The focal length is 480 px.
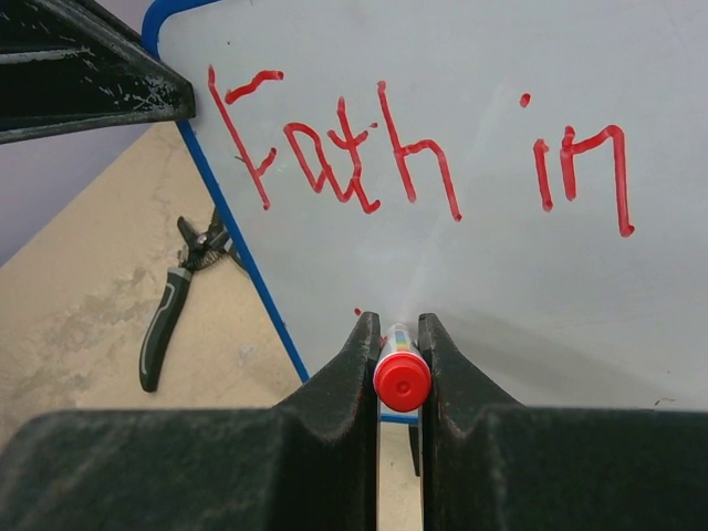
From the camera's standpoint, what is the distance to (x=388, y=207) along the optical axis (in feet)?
0.587

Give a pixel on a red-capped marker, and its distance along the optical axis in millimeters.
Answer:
[402,378], 93 millimeters

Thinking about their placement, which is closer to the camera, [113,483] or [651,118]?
[113,483]

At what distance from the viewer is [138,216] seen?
48.6 centimetres

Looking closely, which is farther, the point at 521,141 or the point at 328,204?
the point at 328,204

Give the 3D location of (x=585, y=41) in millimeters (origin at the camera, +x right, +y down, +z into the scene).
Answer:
(63, -61, 125)

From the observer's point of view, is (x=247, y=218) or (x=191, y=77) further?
(x=247, y=218)

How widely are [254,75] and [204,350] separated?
243 mm

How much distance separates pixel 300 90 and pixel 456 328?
111mm

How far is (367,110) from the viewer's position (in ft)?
0.525

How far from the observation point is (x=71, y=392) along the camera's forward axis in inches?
15.57

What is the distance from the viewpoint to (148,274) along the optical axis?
433 millimetres

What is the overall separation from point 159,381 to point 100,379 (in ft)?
0.196

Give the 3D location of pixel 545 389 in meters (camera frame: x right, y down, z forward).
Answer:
(0.085, 0.055, 0.203)

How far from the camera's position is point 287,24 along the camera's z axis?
0.505ft

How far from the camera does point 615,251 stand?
0.510ft

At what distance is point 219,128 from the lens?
0.610 ft

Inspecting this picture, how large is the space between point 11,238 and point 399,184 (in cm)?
52.9
